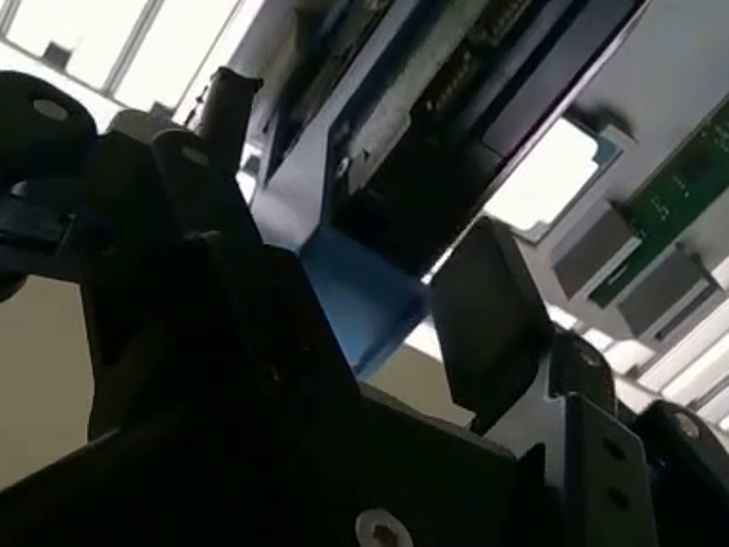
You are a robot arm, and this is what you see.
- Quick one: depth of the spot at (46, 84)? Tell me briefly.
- The spot at (46, 84) sits 103 mm from the camera.
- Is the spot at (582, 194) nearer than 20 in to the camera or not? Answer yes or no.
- yes
